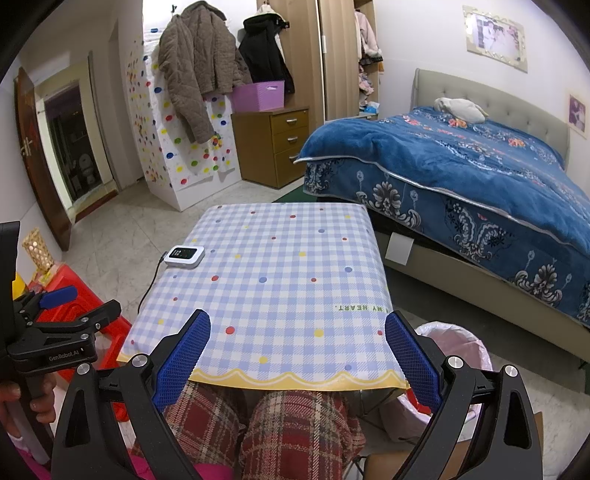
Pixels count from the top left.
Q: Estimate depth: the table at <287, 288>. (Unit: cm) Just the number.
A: 39.7
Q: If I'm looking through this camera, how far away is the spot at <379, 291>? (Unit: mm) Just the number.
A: 388
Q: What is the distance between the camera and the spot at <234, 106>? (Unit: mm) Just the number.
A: 1511
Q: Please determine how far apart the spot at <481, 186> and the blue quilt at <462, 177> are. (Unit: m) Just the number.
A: 0.059
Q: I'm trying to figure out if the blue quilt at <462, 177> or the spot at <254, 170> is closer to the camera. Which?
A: blue quilt at <462, 177>
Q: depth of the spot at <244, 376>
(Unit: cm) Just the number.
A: 27.0
